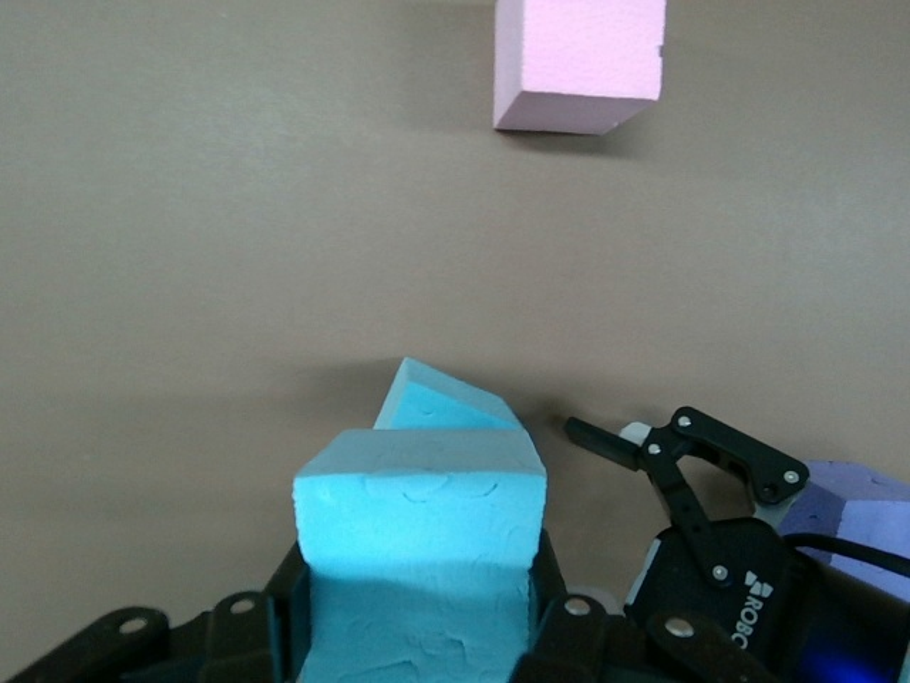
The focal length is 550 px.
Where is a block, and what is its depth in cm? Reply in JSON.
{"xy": [579, 63], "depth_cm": 22.3}
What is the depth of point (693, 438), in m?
0.249
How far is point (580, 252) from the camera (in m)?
0.301
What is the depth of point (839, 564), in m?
0.277
